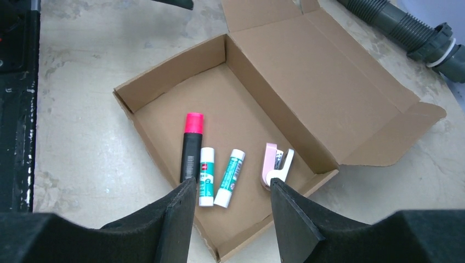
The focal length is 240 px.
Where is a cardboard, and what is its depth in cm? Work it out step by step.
Pixel: (283, 81)
Edge pixels: (226, 19), (327, 180)
Size in pixels = sqrt((327 - 226)^2 + (180 - 19)^2) = 190 px
True size ≈ 27.9 cm
Depth = focal length * true size / size in pixels = 240 * 27.9 / 190 = 35.2 cm
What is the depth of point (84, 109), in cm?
37.0
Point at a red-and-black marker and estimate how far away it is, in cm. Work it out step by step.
Pixel: (194, 119)
Edge pixels: (182, 147), (201, 148)
Size in pixels = sqrt((201 - 182)^2 + (148 - 147)^2) = 19 px
True size ≈ 2.6 cm
Depth = focal length * true size / size in pixels = 240 * 2.6 / 19 = 32.8 cm
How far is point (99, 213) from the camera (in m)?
0.320
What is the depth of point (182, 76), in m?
0.386
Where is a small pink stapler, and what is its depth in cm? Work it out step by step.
Pixel: (276, 163)
Edge pixels: (263, 165), (288, 170)
Size in pixels = sqrt((288 - 263)^2 + (170 - 165)^2) = 25 px
True size ≈ 3.5 cm
Depth = focal length * true size / size in pixels = 240 * 3.5 / 25 = 33.6 cm
